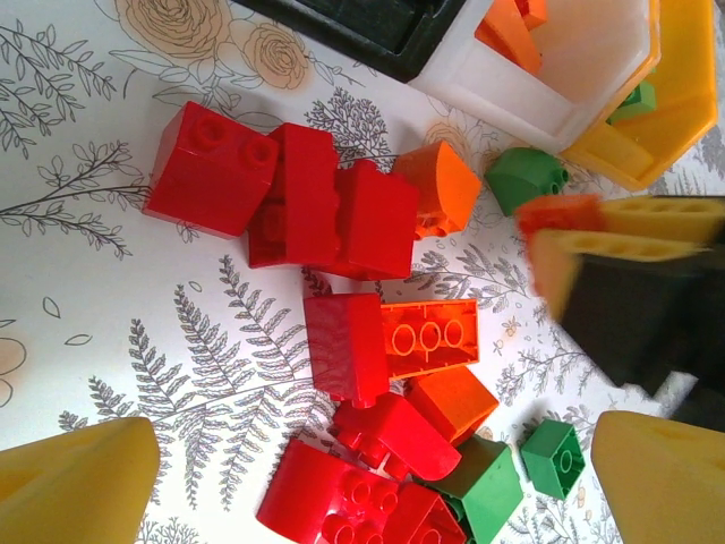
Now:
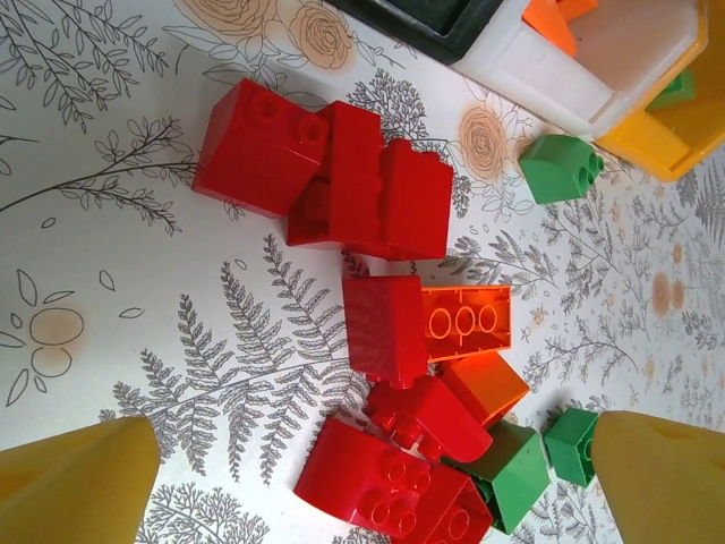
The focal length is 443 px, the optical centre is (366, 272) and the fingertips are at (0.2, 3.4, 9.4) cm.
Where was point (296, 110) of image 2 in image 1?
[245, 131]
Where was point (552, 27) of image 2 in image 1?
[508, 44]
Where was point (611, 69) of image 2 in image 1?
[571, 84]
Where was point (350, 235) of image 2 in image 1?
[308, 255]
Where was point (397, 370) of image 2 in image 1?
[357, 389]
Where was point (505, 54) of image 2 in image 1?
[461, 72]
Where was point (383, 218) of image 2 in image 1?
[344, 237]
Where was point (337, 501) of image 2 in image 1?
[300, 526]
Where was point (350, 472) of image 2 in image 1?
[313, 495]
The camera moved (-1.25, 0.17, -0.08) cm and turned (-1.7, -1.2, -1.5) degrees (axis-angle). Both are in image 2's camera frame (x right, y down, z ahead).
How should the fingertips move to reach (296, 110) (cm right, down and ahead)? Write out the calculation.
Same point in image 1: (245, 131)
Lens distortion: small
With the camera's turn undone = (245, 131) rotated by (1.7, 1.2, 1.5) degrees = (258, 114)
Parallax in x = 258 − 296 = -38 px
Pixels from centre = 258 − 366 = -108 px
Depth = (focal length × move right − pixels from centre × move ahead) / parallax = (443 × (-1.25) − (-108) × (-0.08)) / (-38) = (-553.75 − 8.64) / (-38) = -562.39 / (-38) = 14.8 cm
Right of the camera = (x − centre x) × depth / focal length = (296 − 366) × 14.8 / 443 = -2.3 cm
Down from the camera = (y − centre y) × depth / focal length = (110 − 272) × 14.8 / 443 = -5.4 cm
Offset = (right, down, depth) − fingertips = (-2.3, -5.4, 14.8) − (0.2, 3.4, 9.4) = (-2.5, -8.8, 5.4) cm
Between the fingers? no
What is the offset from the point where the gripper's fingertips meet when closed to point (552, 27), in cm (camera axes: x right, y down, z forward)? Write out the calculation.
Same point in image 1: (508, 44)
Lens distortion: small
With the camera's turn undone = (508, 44) rotated by (1.7, 1.2, 1.5) degrees = (527, 29)
Parallax in x = 527 − 552 = -25 px
Pixels from centre = 527 − 366 = 161 px
Depth = (focal length × move right − pixels from centre × move ahead) / parallax = (443 × (-1.25) − 161 × (-0.08)) / (-25) = (-553.75 − (-12.88)) / (-25) = -540.87 / (-25) = 21.6 cm
Right of the camera ≈ 9.2 cm
Down from the camera ≈ -12.1 cm
Offset = (right, down, depth) − fingertips = (9.2, -12.1, 21.6) − (0.2, 3.4, 9.4) = (9.0, -15.5, 12.2) cm
Between the fingers? no
